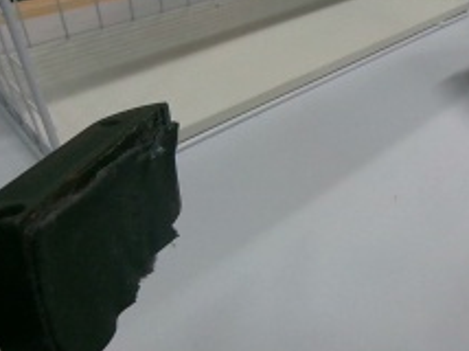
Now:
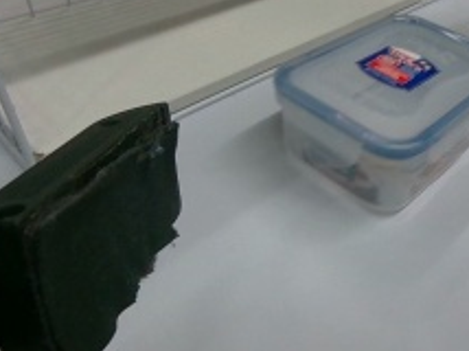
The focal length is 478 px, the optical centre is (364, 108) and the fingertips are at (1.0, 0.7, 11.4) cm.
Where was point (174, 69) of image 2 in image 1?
[202, 89]
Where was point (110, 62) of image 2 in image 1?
[141, 83]
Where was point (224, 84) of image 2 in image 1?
[250, 104]
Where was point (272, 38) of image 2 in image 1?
[297, 59]
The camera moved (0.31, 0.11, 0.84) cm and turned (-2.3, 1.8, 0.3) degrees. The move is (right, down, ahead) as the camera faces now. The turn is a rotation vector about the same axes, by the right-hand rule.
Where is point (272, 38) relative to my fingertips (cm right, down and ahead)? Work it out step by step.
Same point in image 1: (297, 59)
Lens distortion: small
Corrected for the turn = (297, 59) rotated by (2.3, -1.8, -0.3) degrees = (281, 40)
Shift in x = 281 - 272 = 9 px, too small to triangulate
Depth: about 35.1 cm
Right of the camera = (x - centre x) * depth / focal length = (272 - 364) * 35.1 / 478 = -6.8 cm
Down from the camera = (y - centre y) * depth / focal length = (38 - 108) * 35.1 / 478 = -5.1 cm
Offset = (right, down, depth) - fingertips = (-6.8, -5.1, 35.1) - (1.0, 0.7, 11.4) = (-7.8, -5.8, 23.7) cm
Would the fingertips close on that exact spot? no
